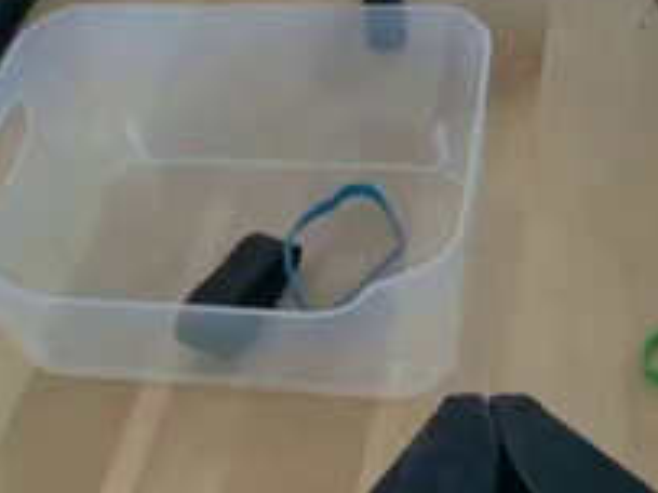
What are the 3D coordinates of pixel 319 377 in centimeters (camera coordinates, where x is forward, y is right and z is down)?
(39.1, -0.3, 4.9)

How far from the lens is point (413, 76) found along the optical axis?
0.44m

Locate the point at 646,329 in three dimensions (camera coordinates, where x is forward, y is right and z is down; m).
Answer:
(0.397, 0.123, 0.032)

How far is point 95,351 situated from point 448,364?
134 millimetres

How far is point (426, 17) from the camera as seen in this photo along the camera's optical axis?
41.4 cm

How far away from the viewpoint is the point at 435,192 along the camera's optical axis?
1.514 ft

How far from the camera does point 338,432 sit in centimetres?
38.9

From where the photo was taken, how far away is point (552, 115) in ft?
1.58

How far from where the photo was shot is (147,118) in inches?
19.10

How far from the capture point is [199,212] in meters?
0.47

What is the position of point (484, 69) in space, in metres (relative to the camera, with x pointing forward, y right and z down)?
(0.389, 0.059, -0.066)

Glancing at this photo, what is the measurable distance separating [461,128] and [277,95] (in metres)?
0.08

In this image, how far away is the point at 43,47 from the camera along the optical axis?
1.464ft

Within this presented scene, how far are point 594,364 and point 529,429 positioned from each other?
0.31m

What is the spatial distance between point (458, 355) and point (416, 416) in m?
0.03

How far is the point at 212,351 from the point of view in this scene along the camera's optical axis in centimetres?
38.7
